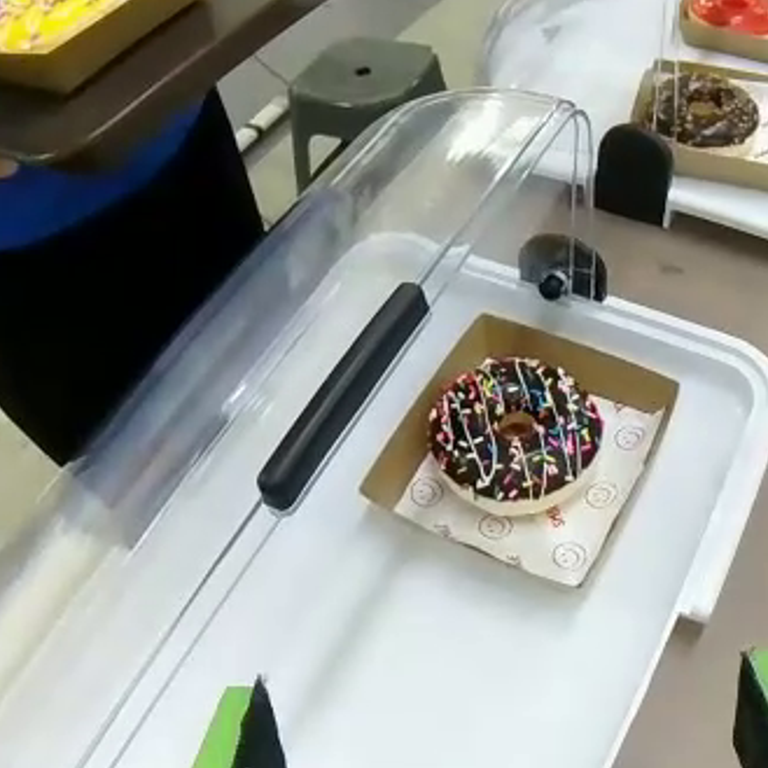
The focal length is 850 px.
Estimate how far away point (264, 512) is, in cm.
25.9
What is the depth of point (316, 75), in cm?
162.4
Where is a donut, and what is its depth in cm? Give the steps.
Pixel: (512, 428)
Edge pixels: (456, 491), (570, 378)
Span in pixels = √((570 − 456)² + (491 − 378)²) = 161 px
Real span ≈ 9.0 cm
Distance = focal length × real span ÷ span in pixels = 850 × 9.0 ÷ 161 = 47.5 cm
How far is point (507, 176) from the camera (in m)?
0.351
